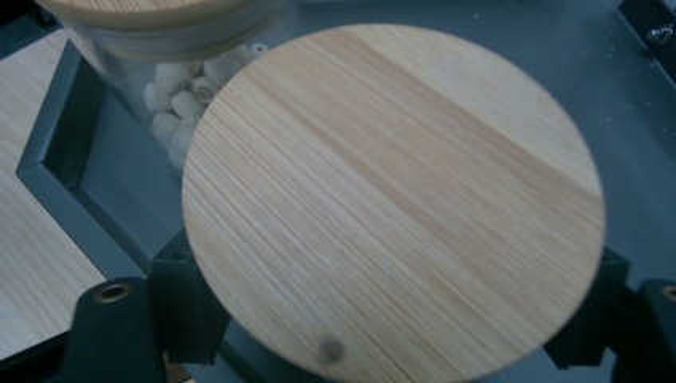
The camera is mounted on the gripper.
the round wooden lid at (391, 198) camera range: 0.054 m
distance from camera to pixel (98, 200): 0.139 m
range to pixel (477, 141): 0.057 m
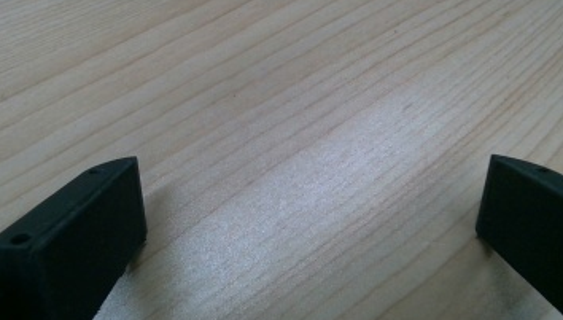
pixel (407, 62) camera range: 0.146 m
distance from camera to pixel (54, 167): 0.120 m
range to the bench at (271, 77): 0.140 m
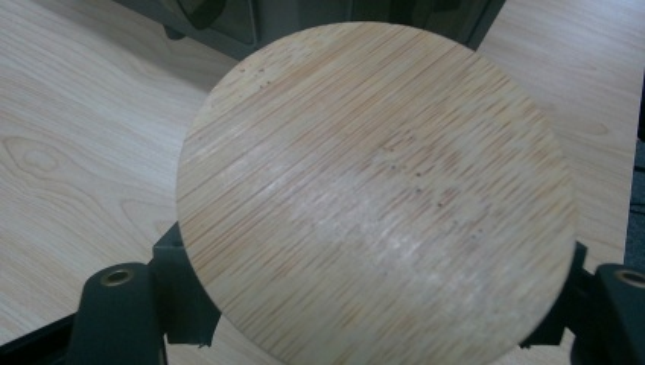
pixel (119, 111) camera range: 0.230 m
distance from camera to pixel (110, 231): 0.195 m
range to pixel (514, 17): 0.295 m
